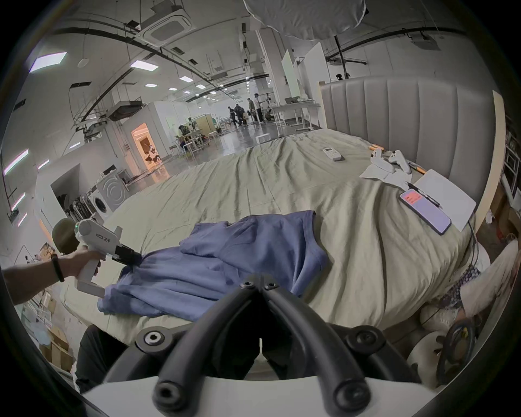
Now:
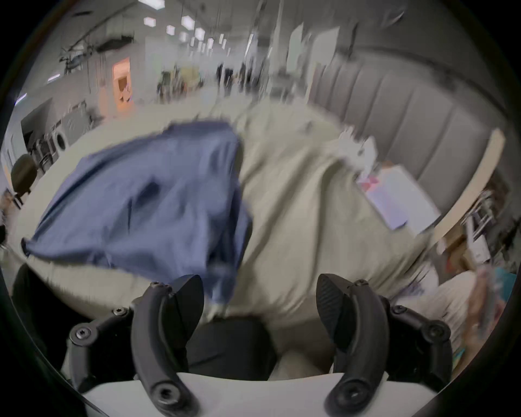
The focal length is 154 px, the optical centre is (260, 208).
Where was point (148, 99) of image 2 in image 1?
[175, 153]
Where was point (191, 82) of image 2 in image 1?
[210, 132]
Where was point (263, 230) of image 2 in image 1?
[342, 274]
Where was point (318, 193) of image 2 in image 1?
[375, 227]
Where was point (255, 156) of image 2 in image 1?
[312, 204]
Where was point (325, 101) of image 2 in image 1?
[344, 124]
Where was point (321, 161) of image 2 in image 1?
[366, 193]
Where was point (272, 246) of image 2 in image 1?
[351, 283]
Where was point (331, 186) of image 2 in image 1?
[382, 215]
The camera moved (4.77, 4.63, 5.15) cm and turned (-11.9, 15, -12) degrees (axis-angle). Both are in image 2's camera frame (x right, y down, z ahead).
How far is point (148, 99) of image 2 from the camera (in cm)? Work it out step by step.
In image 1: (175, 153)
Lens distortion: too large to triangulate
Depth ≈ 391.9 cm
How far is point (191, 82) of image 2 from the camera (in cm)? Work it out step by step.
In image 1: (210, 132)
Lens distortion: too large to triangulate
Depth ≈ 451.0 cm
